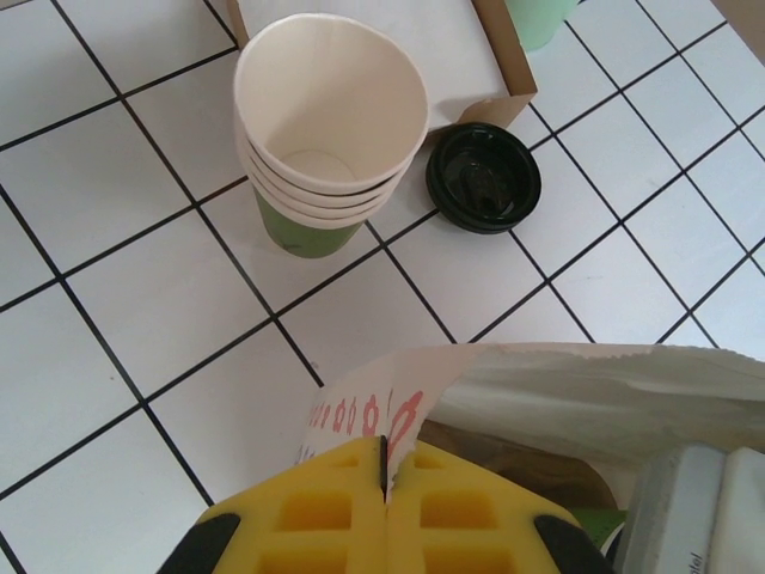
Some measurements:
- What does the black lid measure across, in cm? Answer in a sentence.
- From the image, the width of the black lid is estimated at 8.6 cm.
